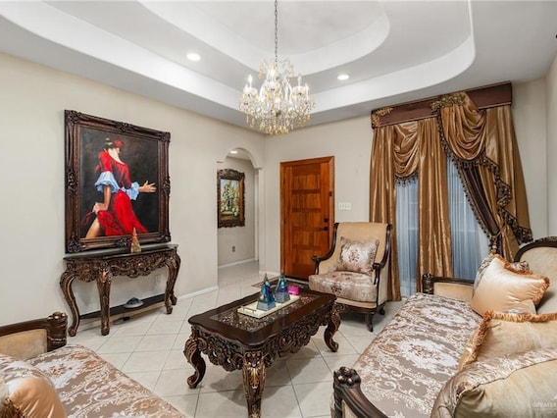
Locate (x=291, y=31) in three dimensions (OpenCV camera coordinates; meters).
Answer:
(0.14, -1.90, 3.06)

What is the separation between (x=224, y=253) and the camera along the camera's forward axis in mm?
6517

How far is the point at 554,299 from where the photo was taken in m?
1.66

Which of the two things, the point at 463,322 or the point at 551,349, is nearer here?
the point at 551,349

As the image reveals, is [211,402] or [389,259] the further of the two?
[389,259]

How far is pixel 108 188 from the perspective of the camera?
127 inches

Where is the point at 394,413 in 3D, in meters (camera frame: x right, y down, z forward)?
(0.47, 0.83, 1.17)

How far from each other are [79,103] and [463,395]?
3.85 meters

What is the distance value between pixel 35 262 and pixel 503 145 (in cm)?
510

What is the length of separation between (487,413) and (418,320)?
4.94 feet

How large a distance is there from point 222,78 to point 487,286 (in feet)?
11.6

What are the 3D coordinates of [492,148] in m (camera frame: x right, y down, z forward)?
(2.44, -0.69, 3.29)

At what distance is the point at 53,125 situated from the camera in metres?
2.87

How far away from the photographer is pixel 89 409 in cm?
120

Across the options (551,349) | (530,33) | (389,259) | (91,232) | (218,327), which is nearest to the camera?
(551,349)

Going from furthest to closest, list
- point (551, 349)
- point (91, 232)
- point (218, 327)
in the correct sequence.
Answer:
point (91, 232), point (218, 327), point (551, 349)

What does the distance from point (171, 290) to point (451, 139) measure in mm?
3961

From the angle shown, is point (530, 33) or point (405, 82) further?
point (405, 82)

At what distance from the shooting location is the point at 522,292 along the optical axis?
178 centimetres

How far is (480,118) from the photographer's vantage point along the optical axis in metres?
3.35

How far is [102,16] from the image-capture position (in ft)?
8.16

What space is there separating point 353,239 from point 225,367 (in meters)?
2.45

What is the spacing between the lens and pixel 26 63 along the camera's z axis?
8.84 ft
